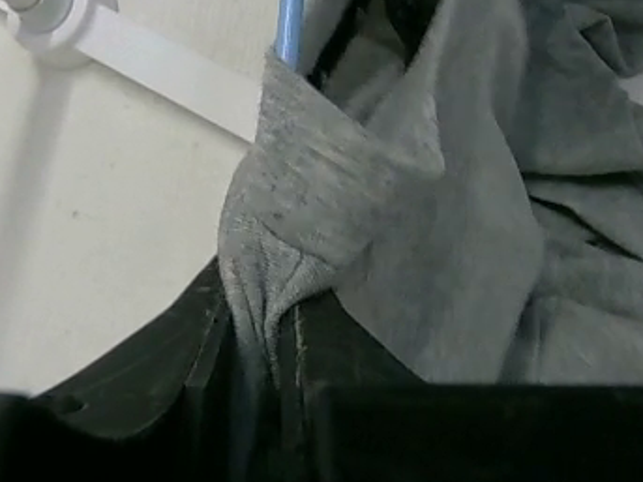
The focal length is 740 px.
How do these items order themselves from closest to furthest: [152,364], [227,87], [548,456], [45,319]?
[548,456] < [152,364] < [227,87] < [45,319]

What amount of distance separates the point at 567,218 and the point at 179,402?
26.3 cm

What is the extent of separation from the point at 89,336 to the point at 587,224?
0.26m

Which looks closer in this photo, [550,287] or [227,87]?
[550,287]

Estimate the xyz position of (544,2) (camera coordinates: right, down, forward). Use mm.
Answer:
(98, -106, 320)

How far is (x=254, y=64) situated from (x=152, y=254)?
0.12m

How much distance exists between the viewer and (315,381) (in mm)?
82

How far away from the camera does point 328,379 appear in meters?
0.08

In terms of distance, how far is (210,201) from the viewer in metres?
0.38

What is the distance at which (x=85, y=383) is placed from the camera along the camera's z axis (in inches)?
3.29

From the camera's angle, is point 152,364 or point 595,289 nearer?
point 152,364

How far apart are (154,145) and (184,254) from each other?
0.207ft

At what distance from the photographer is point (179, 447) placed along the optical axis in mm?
75

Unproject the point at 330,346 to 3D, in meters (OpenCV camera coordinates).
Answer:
(0.001, 0.013, 0.095)

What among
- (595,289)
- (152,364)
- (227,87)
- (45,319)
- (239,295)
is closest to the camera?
(152,364)

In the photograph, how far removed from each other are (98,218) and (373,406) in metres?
0.39

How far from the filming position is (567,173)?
305mm

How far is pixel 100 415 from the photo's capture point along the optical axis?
0.07 meters

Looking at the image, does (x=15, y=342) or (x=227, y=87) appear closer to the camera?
(x=227, y=87)

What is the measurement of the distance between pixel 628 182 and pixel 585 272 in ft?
0.14

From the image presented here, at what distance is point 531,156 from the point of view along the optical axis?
0.31 meters

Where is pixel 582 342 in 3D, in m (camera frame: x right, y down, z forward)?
(0.102, 0.039, 0.295)

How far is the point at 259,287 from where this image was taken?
0.375 ft
